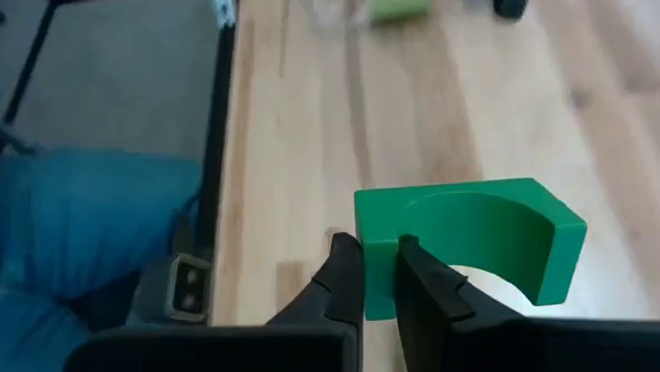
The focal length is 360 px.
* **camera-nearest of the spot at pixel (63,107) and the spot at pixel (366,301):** spot at pixel (366,301)
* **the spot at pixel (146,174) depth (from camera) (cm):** 69.6
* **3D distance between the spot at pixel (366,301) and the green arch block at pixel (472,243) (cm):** 4.3
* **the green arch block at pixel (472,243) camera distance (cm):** 11.7
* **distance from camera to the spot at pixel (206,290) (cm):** 29.0
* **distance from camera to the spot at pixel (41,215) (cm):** 62.5
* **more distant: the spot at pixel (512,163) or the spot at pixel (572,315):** spot at pixel (512,163)
